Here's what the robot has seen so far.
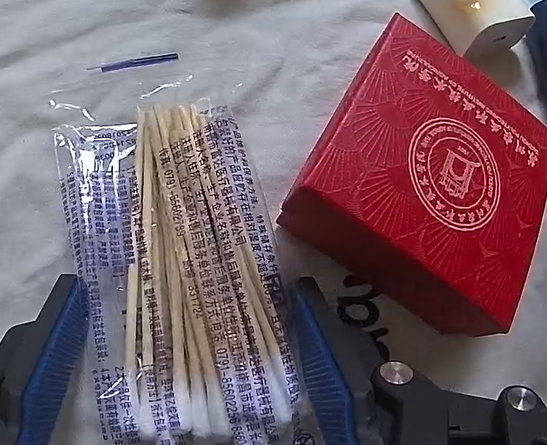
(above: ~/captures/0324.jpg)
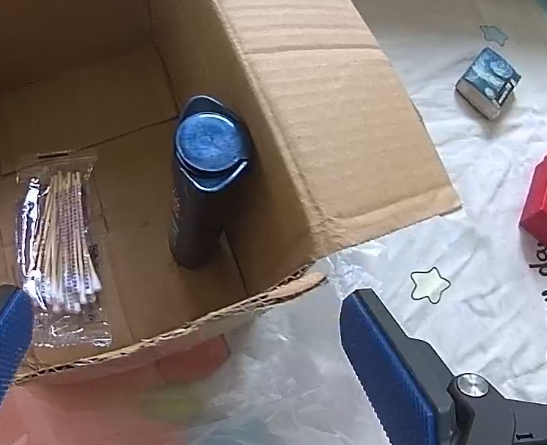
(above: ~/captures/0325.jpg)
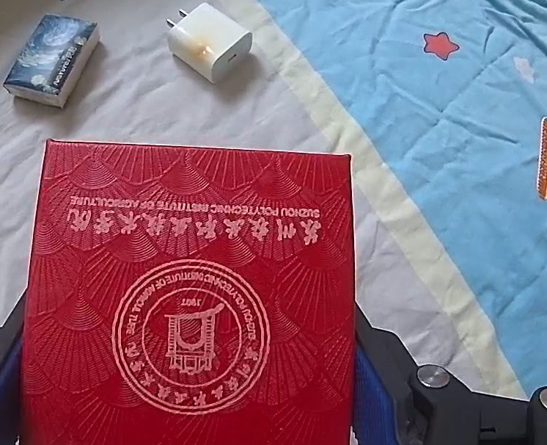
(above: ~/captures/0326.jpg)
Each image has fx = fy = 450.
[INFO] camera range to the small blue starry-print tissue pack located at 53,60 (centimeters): 25.4
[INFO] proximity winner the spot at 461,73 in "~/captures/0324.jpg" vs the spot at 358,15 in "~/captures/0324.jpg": spot at 461,73 in "~/captures/0324.jpg"
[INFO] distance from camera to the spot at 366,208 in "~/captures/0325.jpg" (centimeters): 16.7
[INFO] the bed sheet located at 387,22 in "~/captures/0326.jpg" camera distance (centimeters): 33.4
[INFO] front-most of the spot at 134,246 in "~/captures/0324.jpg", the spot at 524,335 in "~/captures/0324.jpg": spot at 134,246 in "~/captures/0324.jpg"
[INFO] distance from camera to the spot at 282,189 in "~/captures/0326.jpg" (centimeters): 9.6
